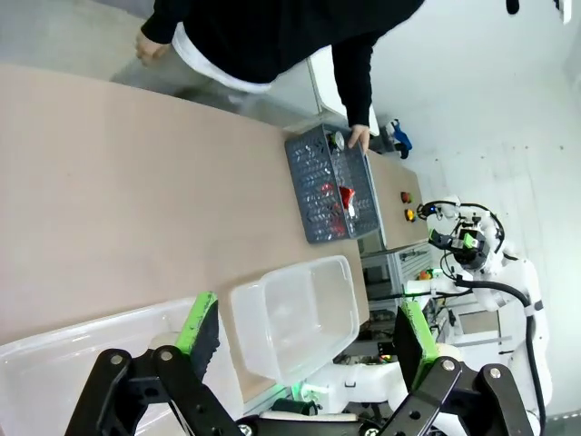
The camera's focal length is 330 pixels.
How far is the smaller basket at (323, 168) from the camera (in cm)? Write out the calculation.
Actual span ≈ 28.1 cm
Opposite edges: (318, 126), (345, 238)
Span in pixels = √((345 − 318)² + (238 − 126)²) = 115 px
Distance = focal length × actual span / span in pixels = 330 × 28.1 / 115 = 80.6 cm
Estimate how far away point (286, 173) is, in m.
0.843
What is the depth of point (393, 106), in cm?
284.3
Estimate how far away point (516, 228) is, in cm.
238.6
